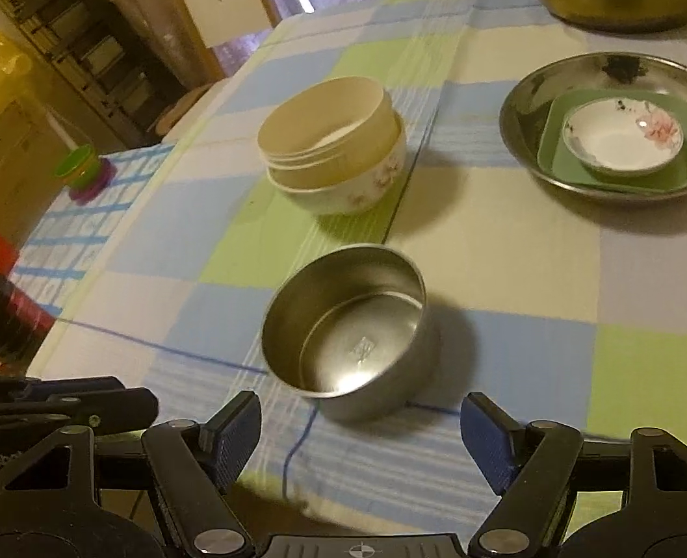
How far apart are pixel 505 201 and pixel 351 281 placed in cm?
14.2

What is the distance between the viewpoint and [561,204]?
0.350 metres

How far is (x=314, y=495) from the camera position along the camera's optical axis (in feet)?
0.930

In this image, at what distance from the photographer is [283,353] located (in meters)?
0.334

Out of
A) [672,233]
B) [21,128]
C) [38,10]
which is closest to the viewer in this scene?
[672,233]

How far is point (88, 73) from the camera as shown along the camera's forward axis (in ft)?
6.505

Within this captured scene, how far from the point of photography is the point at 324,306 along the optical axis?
36.4cm

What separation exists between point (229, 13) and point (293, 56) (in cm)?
104.3

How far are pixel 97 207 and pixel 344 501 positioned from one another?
1.367 meters

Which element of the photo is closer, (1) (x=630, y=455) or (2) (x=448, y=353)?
(1) (x=630, y=455)

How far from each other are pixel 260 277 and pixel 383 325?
13.9 centimetres

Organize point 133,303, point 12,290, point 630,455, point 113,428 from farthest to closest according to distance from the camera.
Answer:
point 12,290, point 133,303, point 113,428, point 630,455

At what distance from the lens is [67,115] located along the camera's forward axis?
6.167 feet

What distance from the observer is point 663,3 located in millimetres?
401

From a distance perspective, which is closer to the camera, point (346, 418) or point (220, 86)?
point (346, 418)

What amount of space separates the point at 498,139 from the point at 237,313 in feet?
0.930

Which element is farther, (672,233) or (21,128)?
(21,128)

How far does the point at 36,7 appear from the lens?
170.3 cm

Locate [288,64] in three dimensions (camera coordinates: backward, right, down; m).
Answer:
(-0.718, -0.089, -0.339)

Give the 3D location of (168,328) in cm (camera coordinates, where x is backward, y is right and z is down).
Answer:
(-43.6, -16.4, 4.6)

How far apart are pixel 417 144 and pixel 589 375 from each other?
289 millimetres

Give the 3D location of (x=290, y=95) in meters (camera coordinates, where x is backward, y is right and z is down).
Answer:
(-0.644, -0.075, -0.255)

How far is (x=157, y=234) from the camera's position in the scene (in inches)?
21.54
